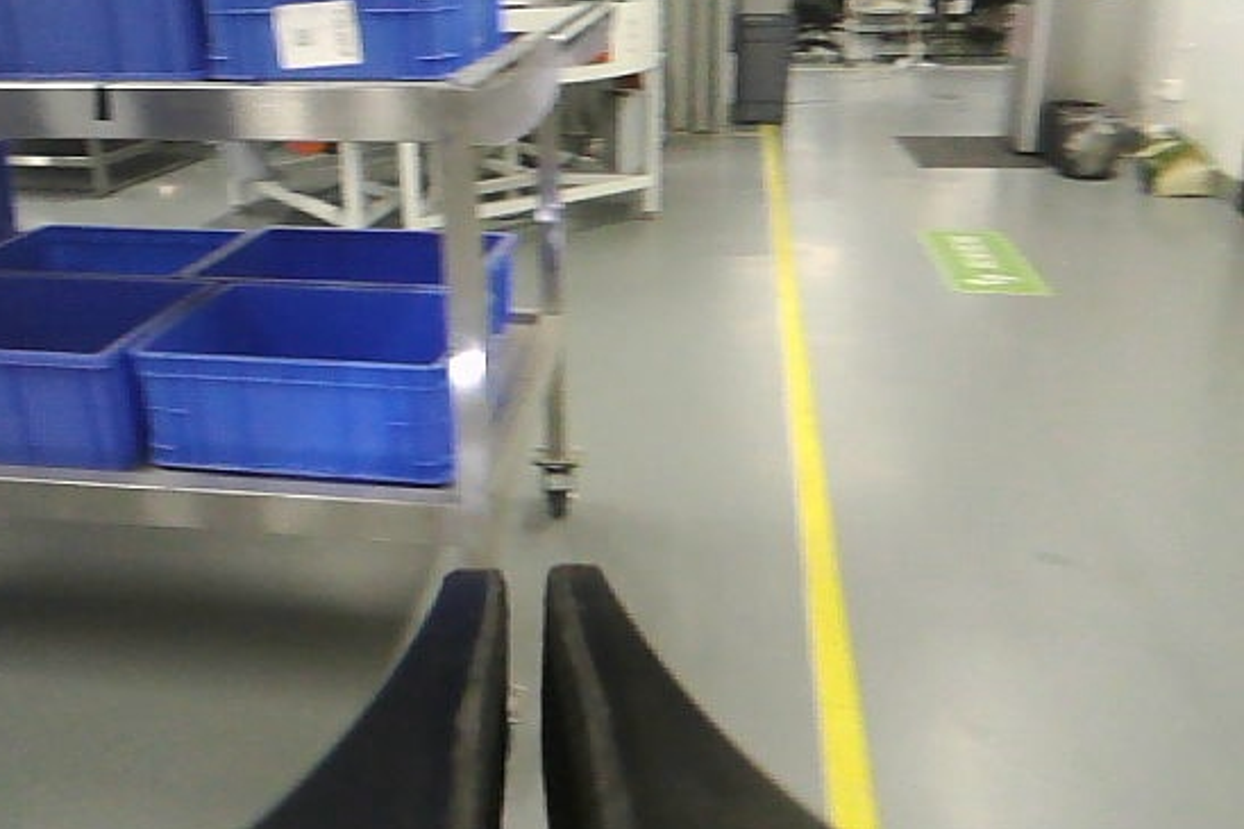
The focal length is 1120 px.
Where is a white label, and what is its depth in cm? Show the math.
Pixel: (318, 32)
Opposite edges: (274, 38), (360, 31)
Size in pixels = sqrt((360 - 274)**2 + (38 - 31)**2) = 86 px
Real size ~ 10.9 cm
Depth = focal length * real size / size in pixels = 1120 * 10.9 / 86 = 142.0 cm
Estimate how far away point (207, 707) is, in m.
1.631
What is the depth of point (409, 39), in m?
1.355
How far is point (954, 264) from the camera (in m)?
3.721
